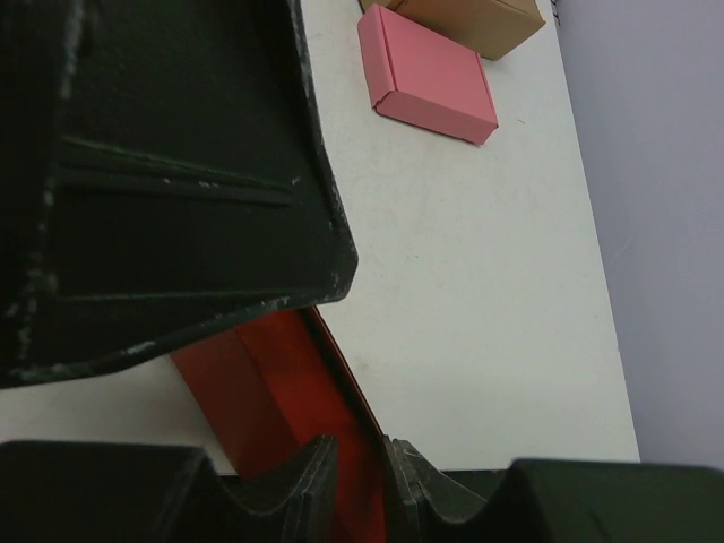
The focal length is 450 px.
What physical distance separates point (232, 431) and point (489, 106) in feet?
1.03

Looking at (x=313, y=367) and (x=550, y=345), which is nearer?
(x=313, y=367)

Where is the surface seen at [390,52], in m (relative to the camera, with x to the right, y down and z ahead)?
(0.022, -0.153, 0.312)

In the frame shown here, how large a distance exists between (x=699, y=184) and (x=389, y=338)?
0.43 meters

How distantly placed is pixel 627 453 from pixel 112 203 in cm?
46.7

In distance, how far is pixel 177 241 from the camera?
7.0 centimetres

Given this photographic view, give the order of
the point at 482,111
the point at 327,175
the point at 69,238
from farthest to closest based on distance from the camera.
the point at 482,111, the point at 327,175, the point at 69,238

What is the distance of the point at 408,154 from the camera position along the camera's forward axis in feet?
1.10

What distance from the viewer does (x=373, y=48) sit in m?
0.32

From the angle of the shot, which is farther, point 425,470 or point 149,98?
point 425,470

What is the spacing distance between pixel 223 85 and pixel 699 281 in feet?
1.81

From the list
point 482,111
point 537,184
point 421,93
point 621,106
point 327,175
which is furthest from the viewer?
point 621,106

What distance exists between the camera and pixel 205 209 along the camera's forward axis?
7.3 cm

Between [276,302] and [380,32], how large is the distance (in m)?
0.28

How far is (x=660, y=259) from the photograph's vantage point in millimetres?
499

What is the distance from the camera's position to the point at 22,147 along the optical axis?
0.05m

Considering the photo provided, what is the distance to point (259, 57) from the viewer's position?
0.240ft

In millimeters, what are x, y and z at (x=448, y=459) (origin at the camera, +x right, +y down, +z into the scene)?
(56, 120, 280)

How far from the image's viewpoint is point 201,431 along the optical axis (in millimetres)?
205

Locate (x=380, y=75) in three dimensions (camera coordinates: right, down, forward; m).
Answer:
(0.015, -0.137, 0.312)

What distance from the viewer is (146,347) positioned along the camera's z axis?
6.5cm

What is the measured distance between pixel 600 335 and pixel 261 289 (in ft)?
1.37
